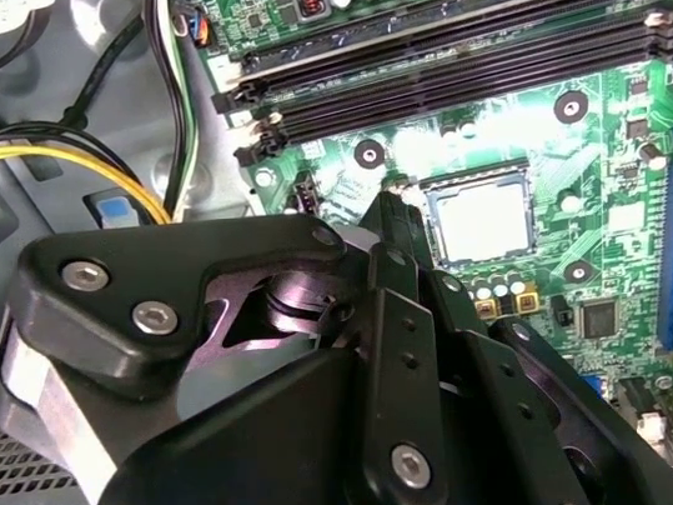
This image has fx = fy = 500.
From where the picture was taken, the surface at (362, 444) is about 66 millimeters away.
The depth of the surface at (555, 180) is 191 millimeters.
The vector from the surface at (30, 211) to the surface at (362, 444) has a length of 228 millimeters.
The range from the camera to the surface at (478, 155) is 189 millimeters.
The depth of the surface at (129, 349) is 67 millimeters.
From the viewpoint, the surface at (30, 211) is farther than the surface at (629, 491) by approximately 152 millimeters.
The camera's distance to the surface at (320, 45) comes out to 153 millimeters.
